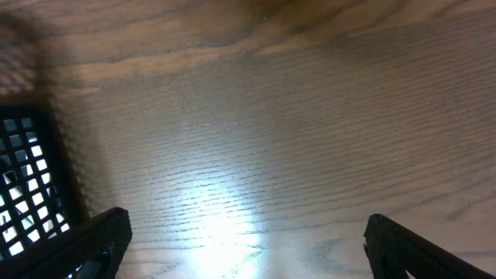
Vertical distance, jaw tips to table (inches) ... 5.2
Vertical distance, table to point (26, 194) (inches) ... 1.9
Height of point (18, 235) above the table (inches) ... 2.5
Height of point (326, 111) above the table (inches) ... 0.0
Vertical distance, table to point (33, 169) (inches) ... 1.3
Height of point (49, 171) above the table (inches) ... 0.8
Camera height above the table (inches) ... 8.6
